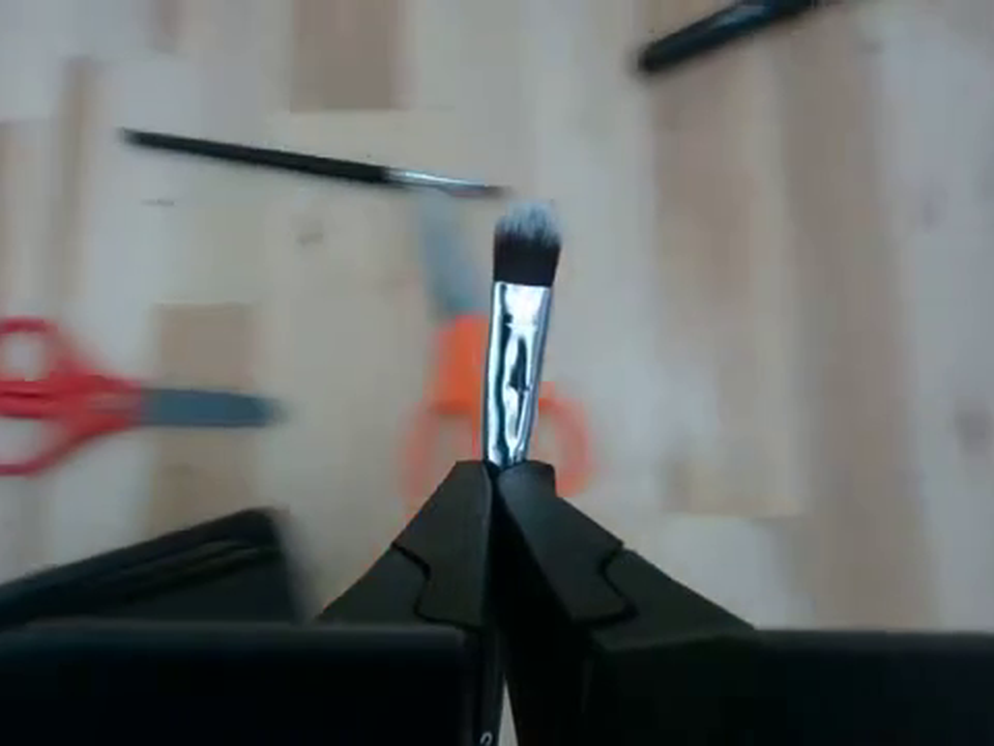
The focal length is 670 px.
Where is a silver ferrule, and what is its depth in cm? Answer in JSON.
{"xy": [520, 301], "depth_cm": 10.0}
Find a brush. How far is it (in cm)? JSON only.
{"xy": [520, 355], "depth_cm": 10.1}
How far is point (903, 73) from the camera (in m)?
0.239
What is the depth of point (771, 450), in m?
0.219
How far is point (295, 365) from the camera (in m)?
0.233
